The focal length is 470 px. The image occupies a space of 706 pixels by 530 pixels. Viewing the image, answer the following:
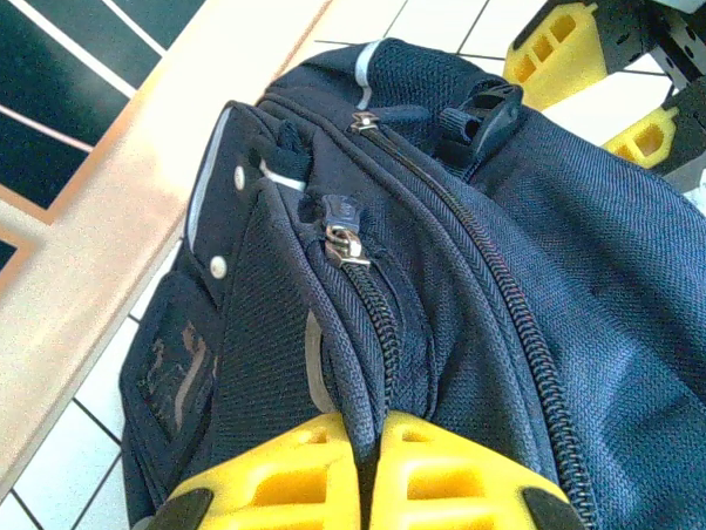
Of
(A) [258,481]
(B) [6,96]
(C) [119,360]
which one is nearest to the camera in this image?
(A) [258,481]

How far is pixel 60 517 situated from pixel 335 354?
0.473 meters

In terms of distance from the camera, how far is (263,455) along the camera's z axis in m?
0.073

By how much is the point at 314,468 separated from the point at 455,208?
7.5cm

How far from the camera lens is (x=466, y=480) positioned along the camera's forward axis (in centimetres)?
6.9

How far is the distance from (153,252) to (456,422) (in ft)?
1.650

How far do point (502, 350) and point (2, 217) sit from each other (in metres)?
0.471

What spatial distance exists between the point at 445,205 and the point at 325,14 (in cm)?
57.7

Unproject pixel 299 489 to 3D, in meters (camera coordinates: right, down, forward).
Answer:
(-0.008, 0.035, 0.072)

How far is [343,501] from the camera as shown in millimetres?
61

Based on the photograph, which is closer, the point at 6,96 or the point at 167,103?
the point at 6,96

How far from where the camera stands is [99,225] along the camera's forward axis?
0.478 metres

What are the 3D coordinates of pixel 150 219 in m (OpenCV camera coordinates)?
(-0.228, -0.051, 0.521)

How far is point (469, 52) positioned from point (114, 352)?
485mm

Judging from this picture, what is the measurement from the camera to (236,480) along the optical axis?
0.065m

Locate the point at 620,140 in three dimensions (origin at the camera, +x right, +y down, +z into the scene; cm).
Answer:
(11.2, -5.2, 19.4)

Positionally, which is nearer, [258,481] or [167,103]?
[258,481]

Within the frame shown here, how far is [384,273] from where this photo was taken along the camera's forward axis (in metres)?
0.113

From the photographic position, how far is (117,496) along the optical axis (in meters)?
0.403

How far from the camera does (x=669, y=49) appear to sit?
0.700 feet

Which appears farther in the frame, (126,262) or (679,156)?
(126,262)

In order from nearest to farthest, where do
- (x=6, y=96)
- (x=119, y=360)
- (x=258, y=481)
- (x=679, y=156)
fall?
(x=258, y=481) → (x=679, y=156) → (x=6, y=96) → (x=119, y=360)

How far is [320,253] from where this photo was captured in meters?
0.110
